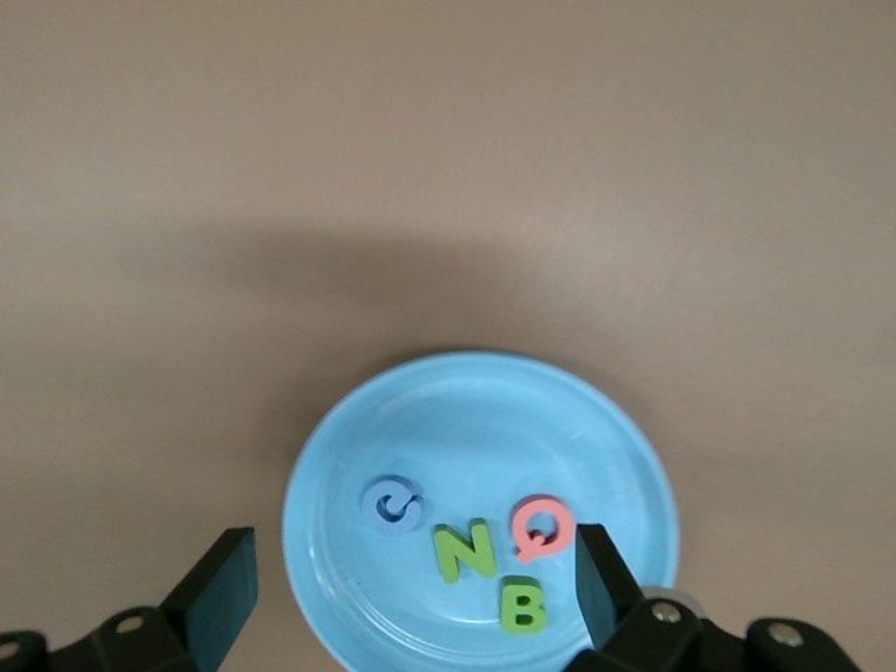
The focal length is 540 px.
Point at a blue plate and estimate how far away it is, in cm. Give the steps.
Location: (480, 430)
Opposite edges: (284, 512), (675, 512)
Size in the image = 675 - 284 = 391 px
Physical size ≈ 19.1 cm
Distance from the camera = focal length × physical size / size in the image = 540 × 19.1 / 391 = 26.4 cm
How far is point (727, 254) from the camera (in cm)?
26.1
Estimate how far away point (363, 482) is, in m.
0.281
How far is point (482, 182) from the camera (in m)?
0.265
